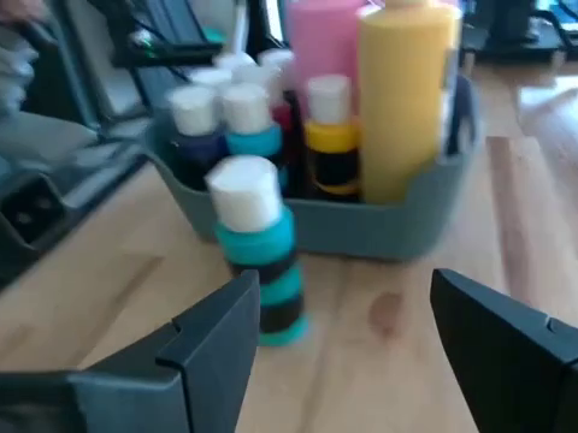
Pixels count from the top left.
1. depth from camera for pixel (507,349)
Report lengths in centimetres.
6.9 centimetres
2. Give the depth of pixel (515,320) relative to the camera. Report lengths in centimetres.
7.0 centimetres
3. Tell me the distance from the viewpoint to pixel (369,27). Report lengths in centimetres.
18.4 centimetres
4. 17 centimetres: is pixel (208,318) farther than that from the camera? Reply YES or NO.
NO
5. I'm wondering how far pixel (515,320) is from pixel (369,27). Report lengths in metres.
0.159 metres
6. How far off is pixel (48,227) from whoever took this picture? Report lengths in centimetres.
29.8 centimetres
